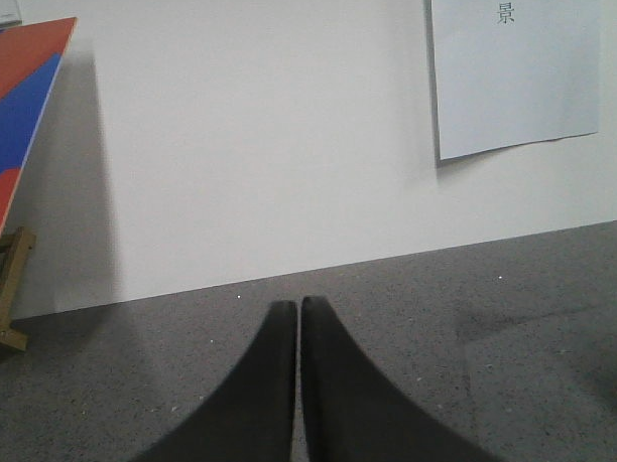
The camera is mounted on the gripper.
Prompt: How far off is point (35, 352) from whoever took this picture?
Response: 539 millimetres.

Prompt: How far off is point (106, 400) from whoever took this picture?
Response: 422 millimetres.

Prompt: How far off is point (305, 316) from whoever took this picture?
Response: 105 millimetres.

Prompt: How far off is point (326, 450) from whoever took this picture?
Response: 67 millimetres.

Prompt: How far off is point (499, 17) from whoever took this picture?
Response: 569 millimetres.

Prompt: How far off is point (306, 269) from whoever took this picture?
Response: 651 millimetres.

